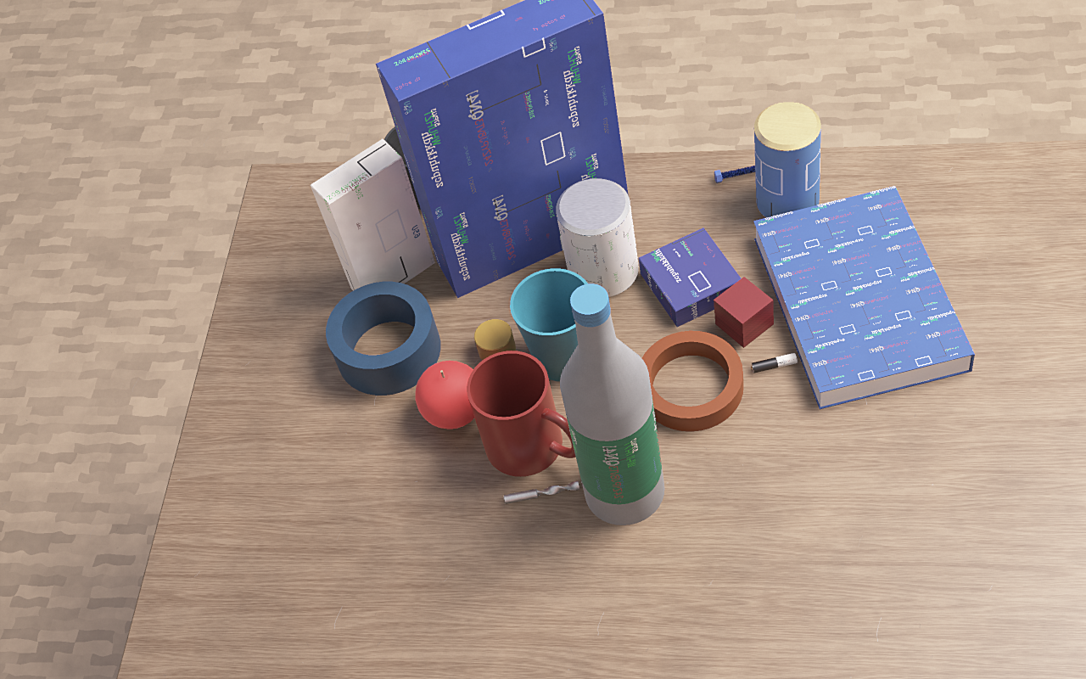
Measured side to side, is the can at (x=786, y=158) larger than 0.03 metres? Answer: yes
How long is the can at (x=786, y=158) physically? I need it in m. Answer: I'd guess 0.11 metres.
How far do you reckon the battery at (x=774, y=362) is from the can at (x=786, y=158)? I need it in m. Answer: I'd say 0.20 metres.
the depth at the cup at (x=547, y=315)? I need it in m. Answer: Roughly 1.49 metres from the viewpoint.
